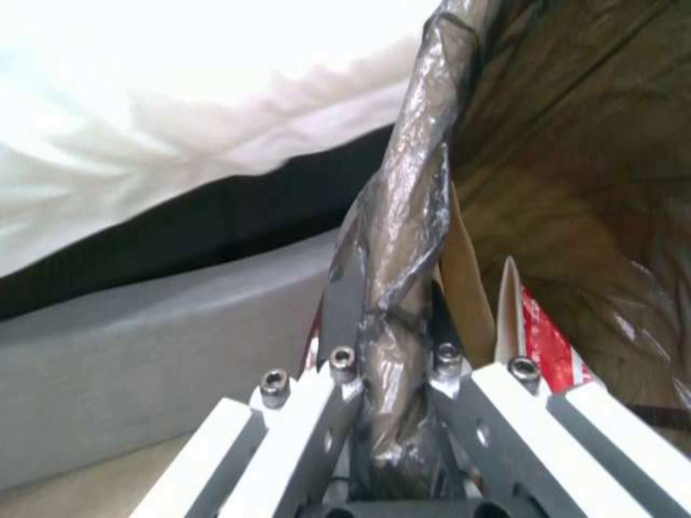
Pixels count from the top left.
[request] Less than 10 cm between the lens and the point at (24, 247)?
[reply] Nope.
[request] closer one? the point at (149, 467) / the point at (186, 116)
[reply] The point at (186, 116), it seems.
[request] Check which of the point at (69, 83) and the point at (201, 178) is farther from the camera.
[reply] The point at (201, 178) lies farther out.
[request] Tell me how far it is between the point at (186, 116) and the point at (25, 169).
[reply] approx 11.6 cm
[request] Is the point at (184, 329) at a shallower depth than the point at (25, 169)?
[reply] Nope.
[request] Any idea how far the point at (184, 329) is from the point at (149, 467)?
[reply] About 17.2 cm, straight-line.
